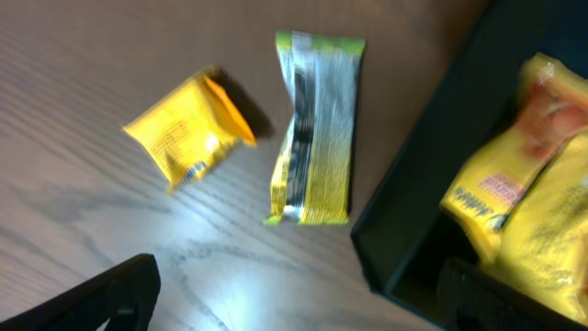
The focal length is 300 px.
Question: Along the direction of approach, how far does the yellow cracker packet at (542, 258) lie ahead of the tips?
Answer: 5.9 cm.

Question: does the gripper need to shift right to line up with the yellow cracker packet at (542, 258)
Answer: Yes.

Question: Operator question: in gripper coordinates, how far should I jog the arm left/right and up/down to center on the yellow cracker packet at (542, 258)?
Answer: Right: 14.2 cm, down: 5.1 cm.

